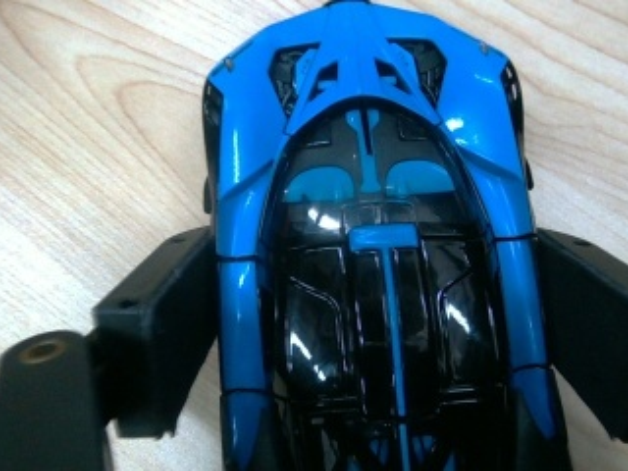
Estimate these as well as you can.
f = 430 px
In this picture, how far from the camera is point 369,57?
83 millimeters

Give an estimate of the distance between point 38,24 and point 507,417.
152 millimeters

How far off is point 456,289 from whoever took this picture?
73 millimeters

Which is the closer of the two, point 248,444 or point 38,24?
point 248,444

